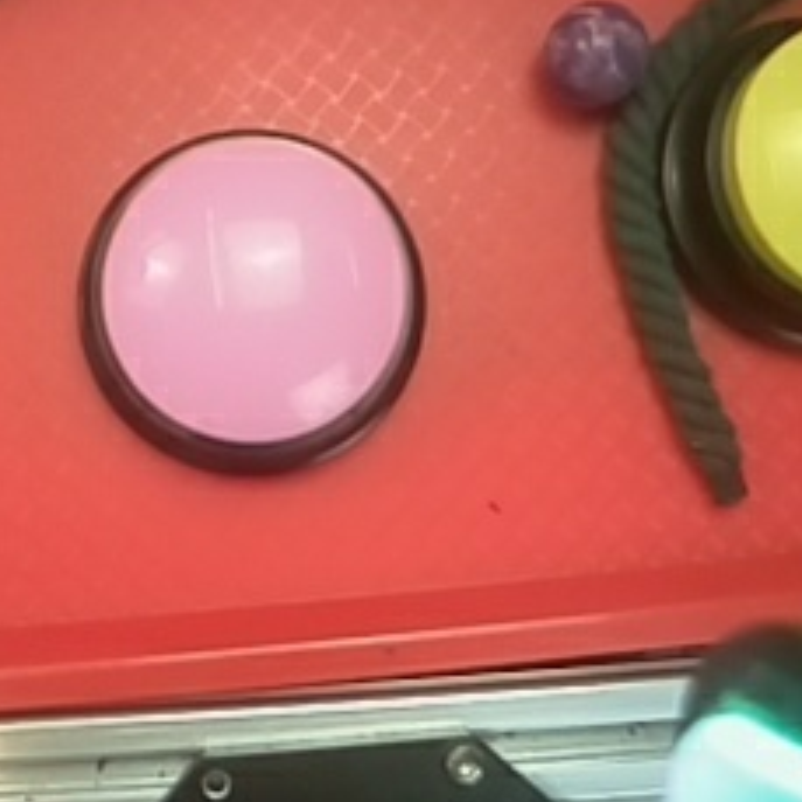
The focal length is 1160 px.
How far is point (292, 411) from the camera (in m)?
0.28
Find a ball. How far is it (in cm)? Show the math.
Position in the image: (597, 61)
Opposite edges: (557, 93), (636, 14)
Span in the image = √((636 - 557)² + (93 - 14)²) = 112 px
Actual span ≈ 2.7 cm
Depth = focal length × actual span / span in the image = 1160 × 2.7 / 112 = 28.0 cm
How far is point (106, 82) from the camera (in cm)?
30.5
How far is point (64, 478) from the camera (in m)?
0.30
